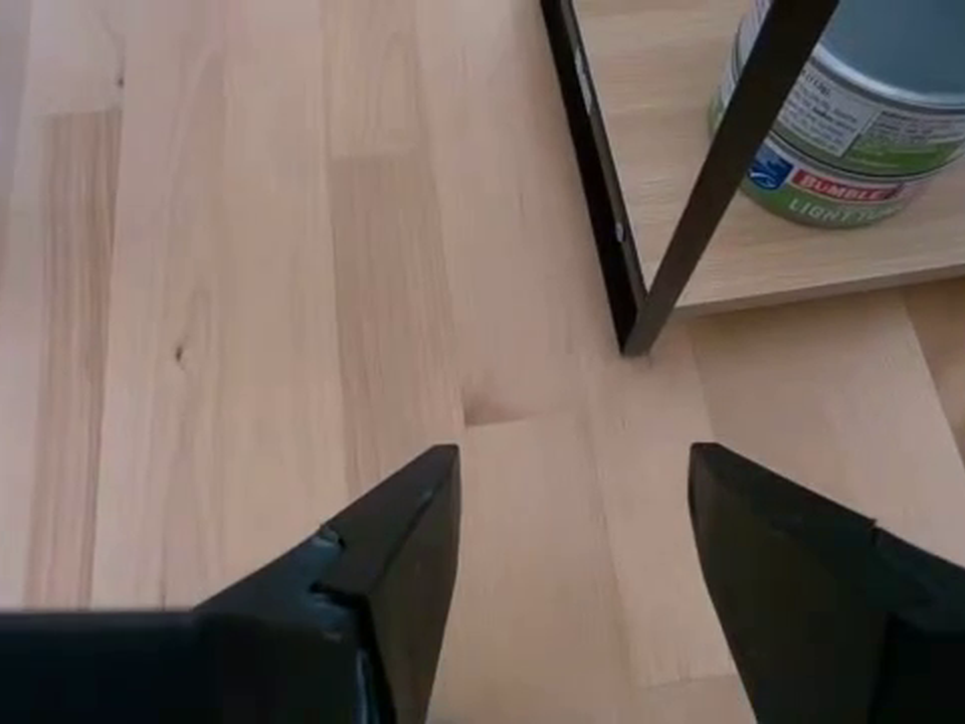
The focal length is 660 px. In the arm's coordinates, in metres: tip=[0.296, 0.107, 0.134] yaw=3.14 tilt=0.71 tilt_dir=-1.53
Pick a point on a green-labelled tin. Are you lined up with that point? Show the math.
Green-labelled tin: at (895, 101)
Where the gripper would land, going straight down: (556, 539)
Gap right in the picture ≈ 0.092 m
Gap up in the picture ≈ 0.105 m
Picture right, in the arm's axes = (cos(yaw), sin(yaw)) = (cos(3.14), sin(3.14)) = (-1.000, 0.002)
Picture up, in the arm's axes = (-sin(yaw), cos(yaw)) = (-0.002, -1.000)
Move = gap right × picture right + gap up × picture up = 0.092 × (-1.000, 0.002) + 0.105 × (-0.002, -1.000) = (-0.092, -0.105) m
Target = tip + move = (0.296, 0.107) + (-0.092, -0.105) = (0.204, 0.002) m
Length of the move = √((-0.092)² + (-0.105)²) = 0.140 m
Lined up (within 0.02 m)? 0.140 ≥ 0.02, so no
